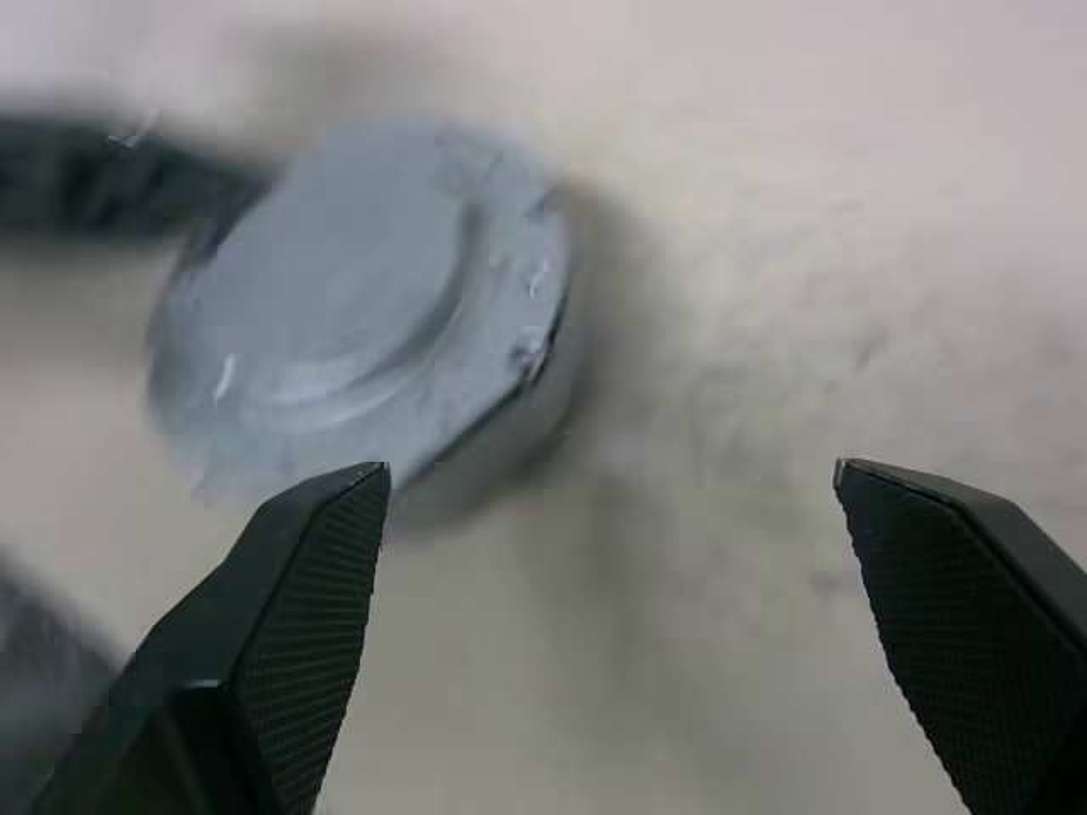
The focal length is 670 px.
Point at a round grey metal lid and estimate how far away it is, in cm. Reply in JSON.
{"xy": [382, 297], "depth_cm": 12.7}
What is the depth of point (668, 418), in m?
0.142
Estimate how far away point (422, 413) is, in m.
0.121
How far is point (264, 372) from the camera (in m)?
0.128
